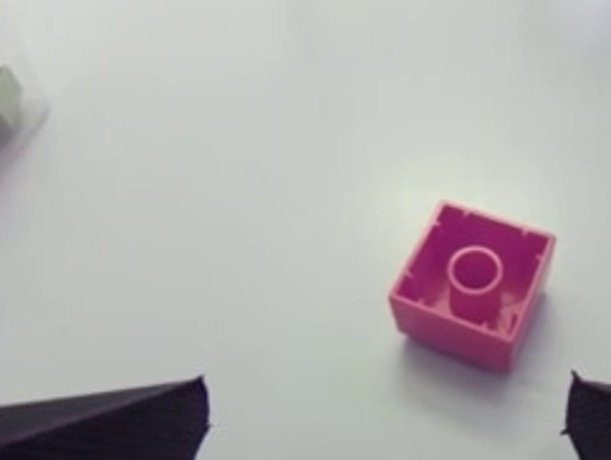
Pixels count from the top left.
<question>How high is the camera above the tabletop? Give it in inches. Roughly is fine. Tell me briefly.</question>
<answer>The camera is at 6 inches.</answer>
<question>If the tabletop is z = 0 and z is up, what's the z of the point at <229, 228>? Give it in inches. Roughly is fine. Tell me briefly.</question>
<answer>It's 0 inches up.</answer>
